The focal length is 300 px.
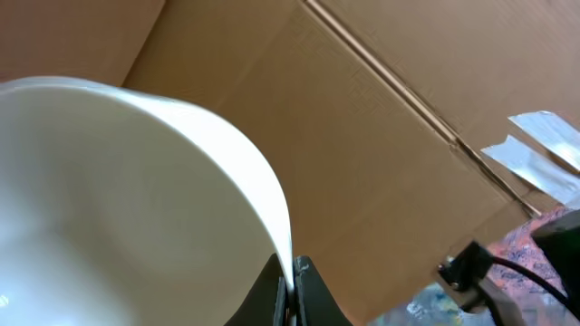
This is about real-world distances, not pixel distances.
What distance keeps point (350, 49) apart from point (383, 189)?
0.28m

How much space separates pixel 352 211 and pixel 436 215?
0.17 metres

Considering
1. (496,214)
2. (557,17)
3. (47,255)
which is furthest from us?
(496,214)

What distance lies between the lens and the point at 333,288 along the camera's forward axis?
690mm

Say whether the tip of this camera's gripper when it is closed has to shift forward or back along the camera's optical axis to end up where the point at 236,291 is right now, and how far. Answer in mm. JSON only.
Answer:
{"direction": "forward", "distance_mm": 35}

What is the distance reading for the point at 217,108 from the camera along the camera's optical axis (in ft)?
1.99

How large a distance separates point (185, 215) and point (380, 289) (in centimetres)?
64.5

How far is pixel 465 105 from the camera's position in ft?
1.67

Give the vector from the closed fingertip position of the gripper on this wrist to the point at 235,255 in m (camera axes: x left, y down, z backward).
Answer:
(0.023, 0.007, -0.034)

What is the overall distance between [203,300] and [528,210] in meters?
0.64

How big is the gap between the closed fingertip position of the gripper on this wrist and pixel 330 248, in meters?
0.59

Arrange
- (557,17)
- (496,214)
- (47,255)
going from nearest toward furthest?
(47,255)
(557,17)
(496,214)

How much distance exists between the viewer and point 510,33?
0.46 metres

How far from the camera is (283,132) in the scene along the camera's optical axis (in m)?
0.59

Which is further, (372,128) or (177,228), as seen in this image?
(372,128)

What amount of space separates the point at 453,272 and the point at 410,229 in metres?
0.37

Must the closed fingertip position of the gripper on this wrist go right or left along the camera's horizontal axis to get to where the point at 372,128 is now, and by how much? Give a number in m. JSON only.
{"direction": "right", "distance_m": 0.154}

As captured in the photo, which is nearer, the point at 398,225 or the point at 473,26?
the point at 473,26

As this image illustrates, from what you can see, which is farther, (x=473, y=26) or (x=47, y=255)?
(x=473, y=26)

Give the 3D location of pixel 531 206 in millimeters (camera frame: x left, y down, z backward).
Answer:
(-448, 81, -542)

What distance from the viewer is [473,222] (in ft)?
1.88

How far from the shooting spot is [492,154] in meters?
0.53

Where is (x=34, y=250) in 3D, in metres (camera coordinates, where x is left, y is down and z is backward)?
(0.102, 0.035, -0.116)

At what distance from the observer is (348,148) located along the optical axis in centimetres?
57.6

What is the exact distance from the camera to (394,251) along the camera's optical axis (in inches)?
24.71

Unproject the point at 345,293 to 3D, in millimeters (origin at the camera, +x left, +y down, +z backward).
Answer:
(-129, 305, -687)
